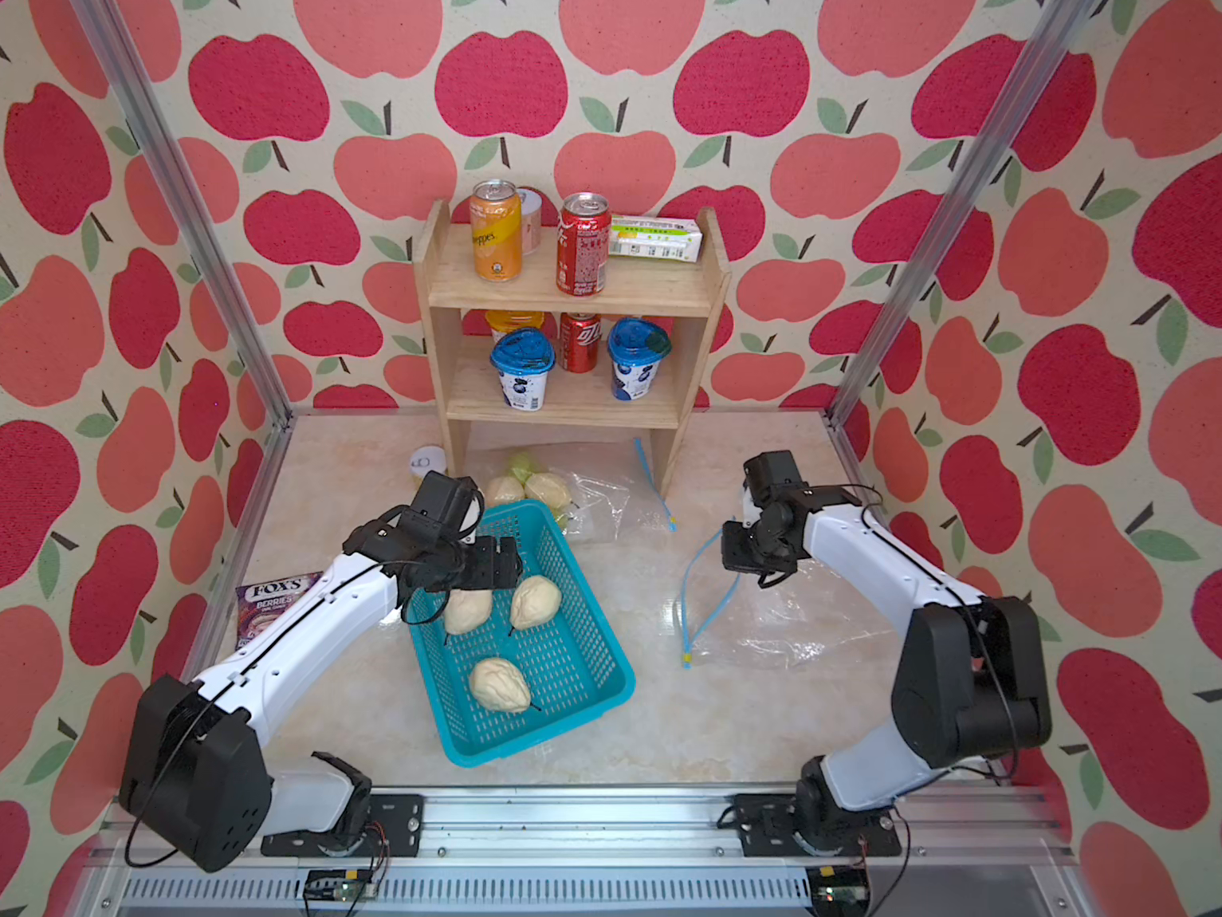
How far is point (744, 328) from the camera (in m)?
1.125
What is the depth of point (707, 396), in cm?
125.5
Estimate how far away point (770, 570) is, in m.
0.816
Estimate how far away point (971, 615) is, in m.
0.486
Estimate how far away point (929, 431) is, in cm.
99.3
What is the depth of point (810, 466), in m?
1.154
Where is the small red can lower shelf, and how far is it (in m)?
(578, 335), 0.921 m
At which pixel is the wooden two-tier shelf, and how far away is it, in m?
(582, 402), 0.955 m
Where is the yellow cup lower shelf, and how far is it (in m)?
(500, 323), 0.932 m
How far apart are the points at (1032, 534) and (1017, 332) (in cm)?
27.9
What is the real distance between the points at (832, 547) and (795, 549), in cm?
5.7
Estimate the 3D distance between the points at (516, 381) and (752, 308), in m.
0.513
